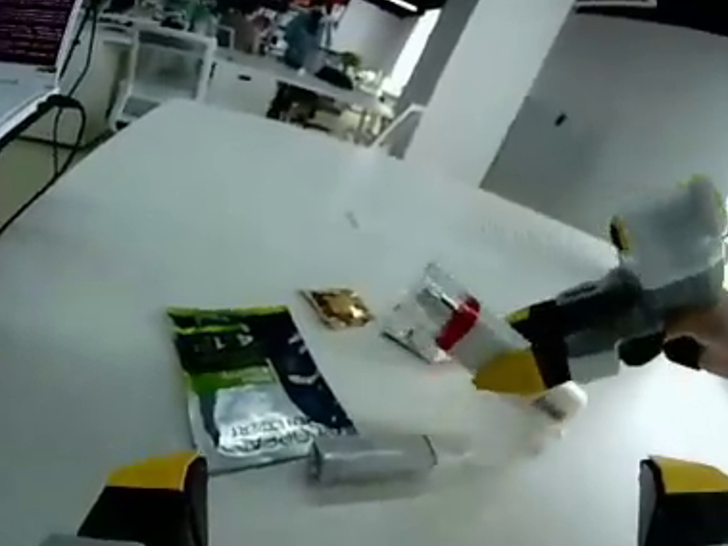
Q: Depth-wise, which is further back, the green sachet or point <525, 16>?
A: point <525, 16>
